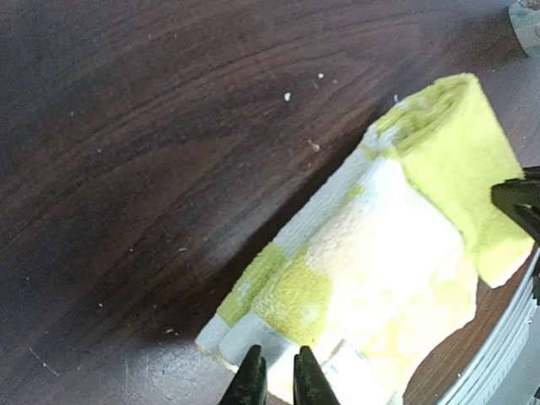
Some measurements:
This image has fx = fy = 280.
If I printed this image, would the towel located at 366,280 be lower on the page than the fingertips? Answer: no
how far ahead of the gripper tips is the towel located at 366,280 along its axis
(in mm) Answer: 30
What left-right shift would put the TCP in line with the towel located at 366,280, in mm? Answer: right: 37
